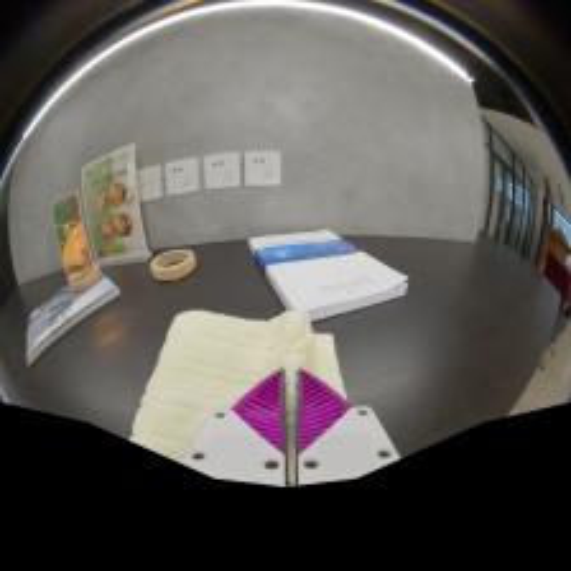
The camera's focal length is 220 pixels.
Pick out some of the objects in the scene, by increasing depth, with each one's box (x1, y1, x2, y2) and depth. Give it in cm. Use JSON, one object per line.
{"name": "white paper stack", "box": [250, 229, 408, 321], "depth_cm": 37.4}
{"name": "white magazine", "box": [82, 145, 150, 268], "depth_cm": 42.5}
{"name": "beige tape roll", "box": [150, 250, 196, 280], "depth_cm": 45.3}
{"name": "white wall socket", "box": [138, 166, 163, 201], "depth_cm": 45.5}
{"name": "white wall socket", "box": [166, 158, 199, 196], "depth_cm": 46.3}
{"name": "white wall socket", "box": [204, 153, 242, 189], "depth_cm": 47.9}
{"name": "white wall socket", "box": [245, 150, 280, 186], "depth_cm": 49.0}

